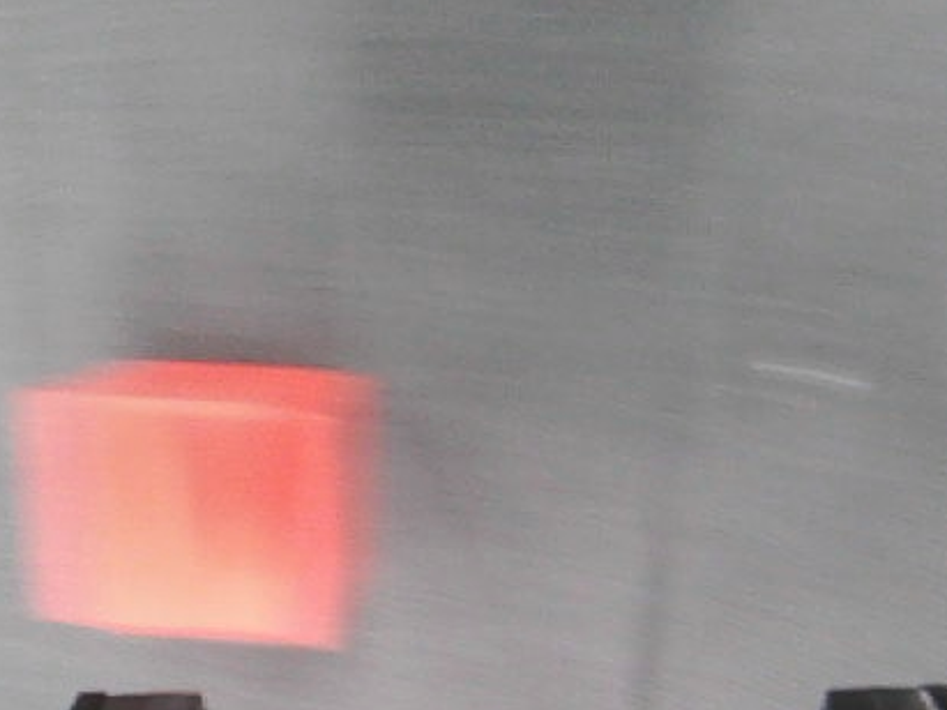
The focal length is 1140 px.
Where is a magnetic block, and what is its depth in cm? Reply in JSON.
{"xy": [192, 492], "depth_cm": 16.0}
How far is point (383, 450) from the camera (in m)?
0.192
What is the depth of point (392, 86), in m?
0.178
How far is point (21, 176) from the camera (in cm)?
18.5
